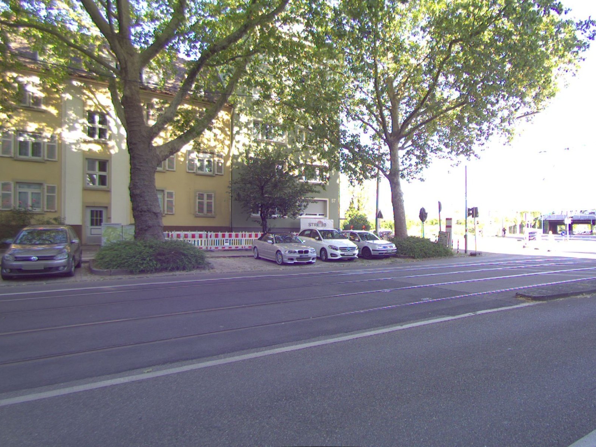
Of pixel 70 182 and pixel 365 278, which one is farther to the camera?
pixel 70 182

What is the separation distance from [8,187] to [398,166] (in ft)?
74.8

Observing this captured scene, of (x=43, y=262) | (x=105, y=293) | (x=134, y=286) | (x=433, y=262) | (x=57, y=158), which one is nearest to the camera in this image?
(x=105, y=293)

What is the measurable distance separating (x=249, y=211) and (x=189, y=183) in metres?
4.77

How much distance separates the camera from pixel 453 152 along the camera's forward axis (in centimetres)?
2533

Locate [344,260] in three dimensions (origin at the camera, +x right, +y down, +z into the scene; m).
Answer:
(2.21, 1.68, 17.23)

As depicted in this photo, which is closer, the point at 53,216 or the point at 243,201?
the point at 53,216

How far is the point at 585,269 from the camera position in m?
12.1

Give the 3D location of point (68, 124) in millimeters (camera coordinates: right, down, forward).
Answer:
(-13910, -5820, 23386)

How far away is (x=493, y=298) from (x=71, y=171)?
80.4 feet

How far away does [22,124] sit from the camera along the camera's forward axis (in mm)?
22473

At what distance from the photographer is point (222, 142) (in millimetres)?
28257

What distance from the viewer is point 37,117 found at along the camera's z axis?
74.9ft

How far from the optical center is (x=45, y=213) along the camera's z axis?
23.0 meters

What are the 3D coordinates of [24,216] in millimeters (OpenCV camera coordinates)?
(-15726, -364, 22238)

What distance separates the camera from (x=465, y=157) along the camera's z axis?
26.1 m

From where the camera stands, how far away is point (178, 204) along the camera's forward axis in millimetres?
26651

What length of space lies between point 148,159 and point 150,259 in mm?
3916

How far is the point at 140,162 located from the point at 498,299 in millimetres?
12961

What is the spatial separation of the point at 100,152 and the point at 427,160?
863 inches

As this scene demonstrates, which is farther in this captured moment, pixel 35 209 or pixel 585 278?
pixel 35 209

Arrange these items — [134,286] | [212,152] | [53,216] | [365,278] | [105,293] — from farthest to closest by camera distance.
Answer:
[212,152] → [53,216] → [365,278] → [134,286] → [105,293]

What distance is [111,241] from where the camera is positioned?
1430 centimetres
